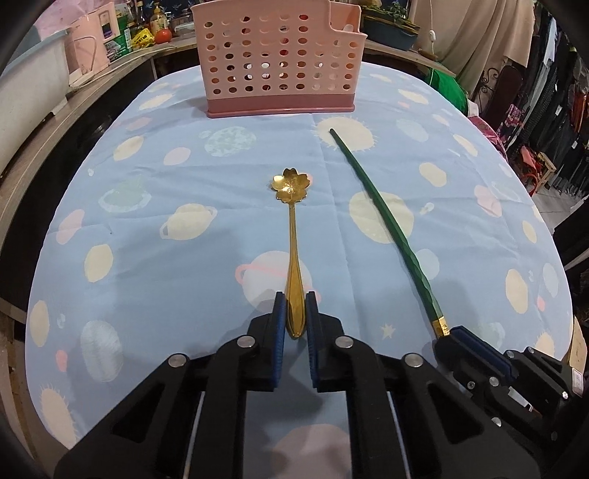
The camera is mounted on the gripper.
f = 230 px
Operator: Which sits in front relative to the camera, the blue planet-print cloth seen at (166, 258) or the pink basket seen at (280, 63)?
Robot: The blue planet-print cloth
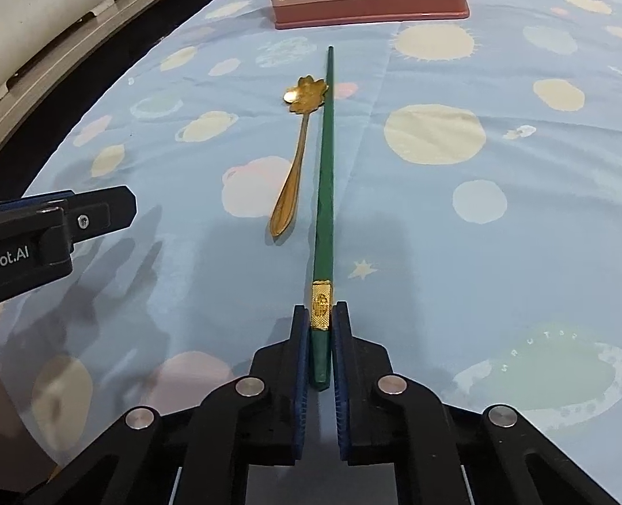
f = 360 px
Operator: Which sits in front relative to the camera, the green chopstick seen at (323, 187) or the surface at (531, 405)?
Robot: The surface at (531, 405)
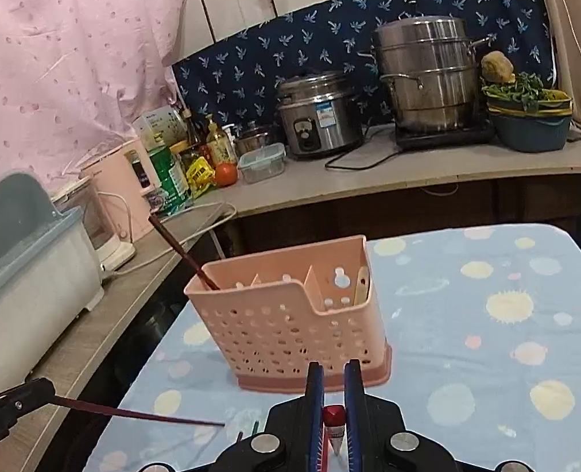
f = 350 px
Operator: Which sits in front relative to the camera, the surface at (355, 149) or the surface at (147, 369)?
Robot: The surface at (147, 369)
